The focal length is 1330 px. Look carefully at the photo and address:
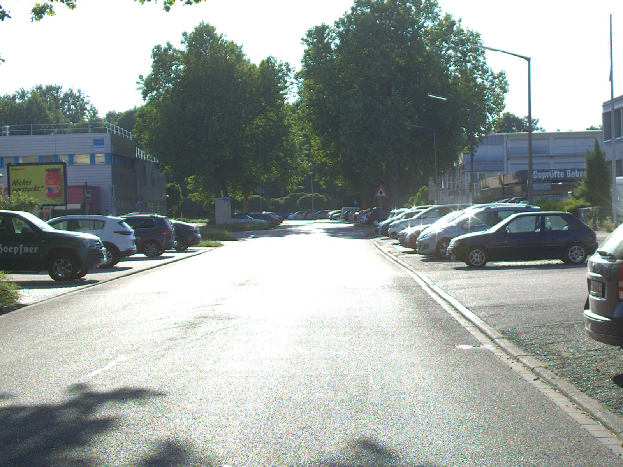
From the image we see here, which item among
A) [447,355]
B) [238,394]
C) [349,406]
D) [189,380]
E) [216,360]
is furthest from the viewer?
[447,355]

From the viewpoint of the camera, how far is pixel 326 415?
10540mm

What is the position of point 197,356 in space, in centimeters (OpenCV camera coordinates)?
(-128, 138, 1500)

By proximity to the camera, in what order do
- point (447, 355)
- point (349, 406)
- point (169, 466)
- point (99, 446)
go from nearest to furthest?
point (169, 466) → point (99, 446) → point (349, 406) → point (447, 355)

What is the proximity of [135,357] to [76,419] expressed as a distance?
4868mm

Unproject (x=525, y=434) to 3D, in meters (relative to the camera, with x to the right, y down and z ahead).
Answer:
(1.53, 1.43, 9.50)

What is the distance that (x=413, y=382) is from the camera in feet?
41.6

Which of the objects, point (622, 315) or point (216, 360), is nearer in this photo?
point (622, 315)

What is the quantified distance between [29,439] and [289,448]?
1882mm

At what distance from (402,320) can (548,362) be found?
5.78m

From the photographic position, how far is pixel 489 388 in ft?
39.9

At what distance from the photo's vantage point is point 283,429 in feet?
32.1

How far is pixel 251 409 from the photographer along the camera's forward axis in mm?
10793

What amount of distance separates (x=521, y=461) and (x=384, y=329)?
10051 millimetres

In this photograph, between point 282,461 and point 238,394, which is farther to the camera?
point 238,394

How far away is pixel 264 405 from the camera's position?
36.1 feet

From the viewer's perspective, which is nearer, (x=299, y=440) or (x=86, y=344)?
(x=299, y=440)

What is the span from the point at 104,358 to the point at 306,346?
2.50 meters

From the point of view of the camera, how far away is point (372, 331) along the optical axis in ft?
60.0

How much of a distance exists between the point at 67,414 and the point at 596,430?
161 inches

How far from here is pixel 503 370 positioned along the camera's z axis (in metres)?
13.7

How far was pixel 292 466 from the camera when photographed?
8322 mm

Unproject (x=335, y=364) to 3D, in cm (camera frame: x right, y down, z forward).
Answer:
(26, 139, 1424)
